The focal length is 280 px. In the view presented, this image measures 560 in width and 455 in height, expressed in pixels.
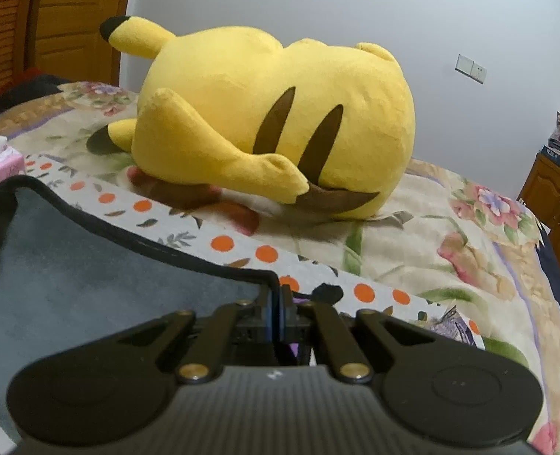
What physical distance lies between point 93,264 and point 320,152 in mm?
239

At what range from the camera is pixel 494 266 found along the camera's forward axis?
0.36 m

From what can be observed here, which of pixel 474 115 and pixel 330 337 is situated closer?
pixel 330 337

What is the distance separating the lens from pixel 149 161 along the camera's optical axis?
28.0cm

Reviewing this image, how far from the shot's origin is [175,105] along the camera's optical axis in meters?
0.22

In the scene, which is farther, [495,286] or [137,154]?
[495,286]

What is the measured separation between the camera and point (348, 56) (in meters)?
0.27

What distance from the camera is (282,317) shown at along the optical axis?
10.0cm

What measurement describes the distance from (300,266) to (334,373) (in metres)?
0.19

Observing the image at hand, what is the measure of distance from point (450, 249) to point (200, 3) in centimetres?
159.4

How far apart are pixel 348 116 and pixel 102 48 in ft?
5.62

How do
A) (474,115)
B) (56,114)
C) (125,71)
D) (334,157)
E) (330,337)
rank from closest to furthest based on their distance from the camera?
(330,337)
(334,157)
(56,114)
(474,115)
(125,71)

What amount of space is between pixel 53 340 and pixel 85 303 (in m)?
0.04

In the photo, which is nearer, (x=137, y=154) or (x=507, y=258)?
(x=137, y=154)

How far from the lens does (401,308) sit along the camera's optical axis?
0.752ft

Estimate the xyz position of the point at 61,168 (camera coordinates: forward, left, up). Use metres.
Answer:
(0.290, 0.309, 0.084)

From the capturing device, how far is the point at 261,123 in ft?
0.97

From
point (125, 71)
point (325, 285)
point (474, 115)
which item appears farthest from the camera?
point (125, 71)

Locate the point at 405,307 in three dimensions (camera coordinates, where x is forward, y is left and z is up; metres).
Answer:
(0.232, -0.119, -0.075)

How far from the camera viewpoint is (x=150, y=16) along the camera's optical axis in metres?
1.15

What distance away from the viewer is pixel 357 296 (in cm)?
23.2

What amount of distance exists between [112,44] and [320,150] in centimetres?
37.5

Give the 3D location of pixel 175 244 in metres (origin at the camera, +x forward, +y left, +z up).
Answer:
(0.235, 0.094, -0.015)
